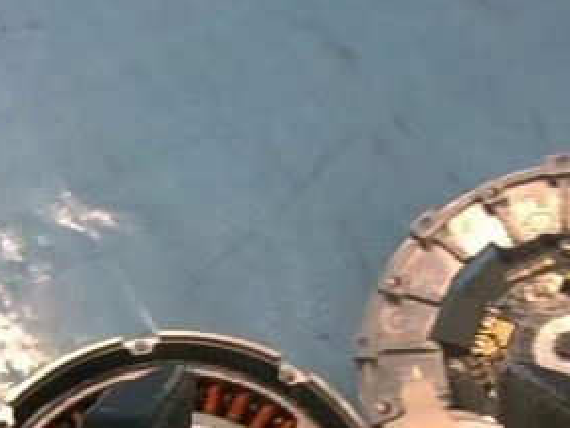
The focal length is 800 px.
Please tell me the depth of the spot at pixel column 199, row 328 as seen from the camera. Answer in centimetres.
22.8 centimetres
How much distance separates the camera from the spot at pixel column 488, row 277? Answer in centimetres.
19.5 centimetres
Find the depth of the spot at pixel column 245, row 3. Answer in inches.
12.2 inches
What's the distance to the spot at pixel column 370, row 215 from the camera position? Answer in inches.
10.2 inches
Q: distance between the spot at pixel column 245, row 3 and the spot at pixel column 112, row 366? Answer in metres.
0.175 metres
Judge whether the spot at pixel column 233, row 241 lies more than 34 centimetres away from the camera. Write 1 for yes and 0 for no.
0
